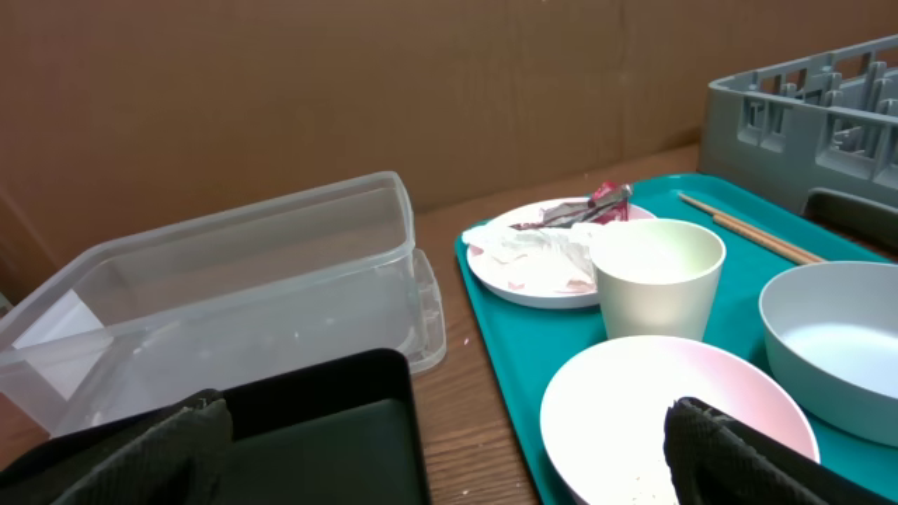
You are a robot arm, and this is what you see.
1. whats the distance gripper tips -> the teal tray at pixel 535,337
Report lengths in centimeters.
About 27.6 cm
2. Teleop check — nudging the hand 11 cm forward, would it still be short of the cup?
Yes
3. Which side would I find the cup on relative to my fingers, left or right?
Right
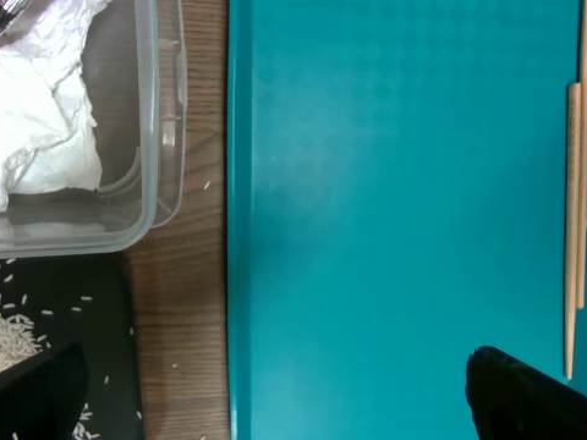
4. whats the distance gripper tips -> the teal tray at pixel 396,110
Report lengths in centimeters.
About 23.2 cm
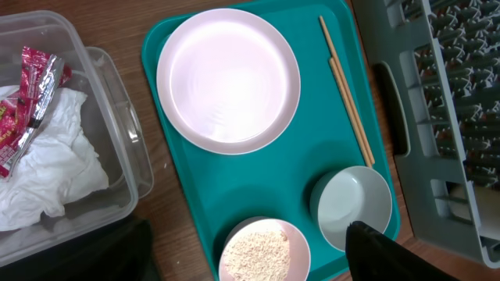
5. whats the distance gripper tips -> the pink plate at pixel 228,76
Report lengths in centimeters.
About 27.7 cm
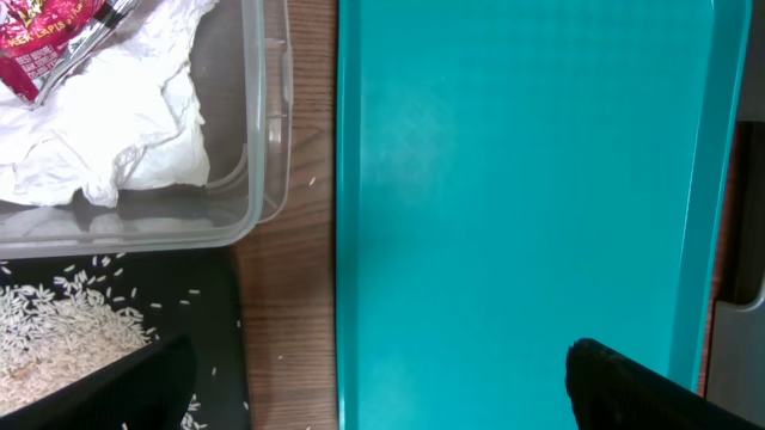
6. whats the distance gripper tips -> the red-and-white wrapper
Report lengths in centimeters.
About 24.7 cm
